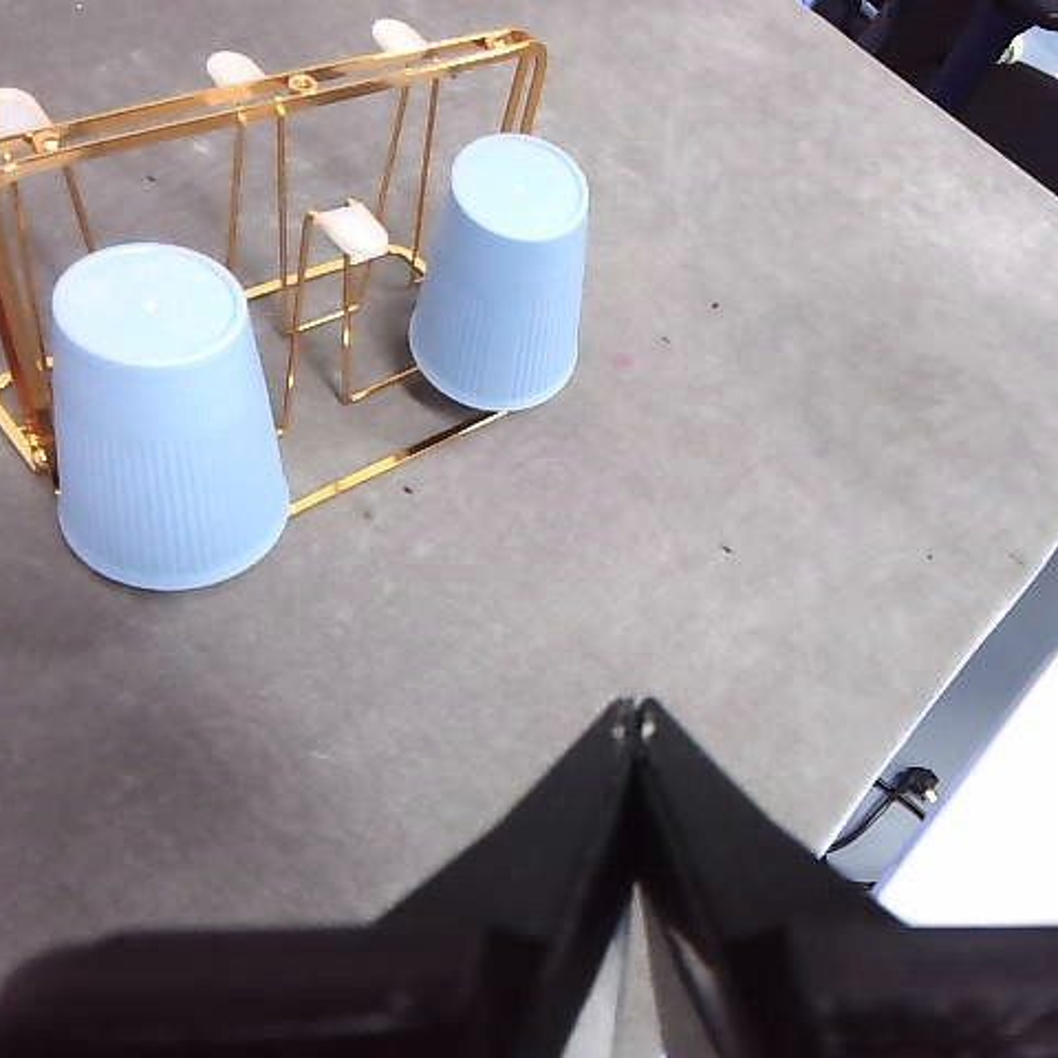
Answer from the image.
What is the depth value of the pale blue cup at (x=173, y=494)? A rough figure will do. About 35 centimetres
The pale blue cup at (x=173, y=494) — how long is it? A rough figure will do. About 13 centimetres
